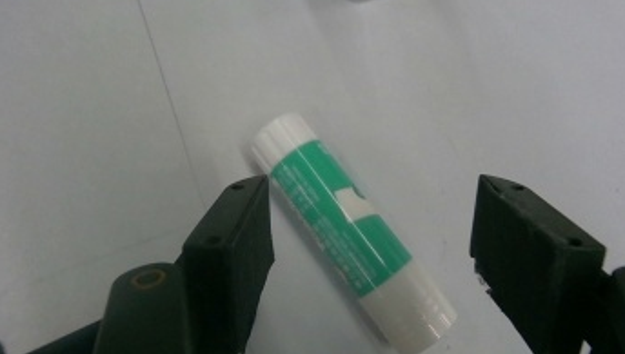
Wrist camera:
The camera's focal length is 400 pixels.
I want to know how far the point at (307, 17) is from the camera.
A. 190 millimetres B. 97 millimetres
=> A
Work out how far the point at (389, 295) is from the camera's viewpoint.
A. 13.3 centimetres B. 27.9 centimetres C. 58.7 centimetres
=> A
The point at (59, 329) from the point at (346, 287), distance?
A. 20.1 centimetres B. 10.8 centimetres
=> B
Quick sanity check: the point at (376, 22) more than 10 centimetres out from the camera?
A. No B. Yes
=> B
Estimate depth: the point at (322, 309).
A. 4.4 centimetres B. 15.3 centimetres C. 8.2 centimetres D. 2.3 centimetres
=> B
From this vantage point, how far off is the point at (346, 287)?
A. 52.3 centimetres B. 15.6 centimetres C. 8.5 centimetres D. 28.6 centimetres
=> B
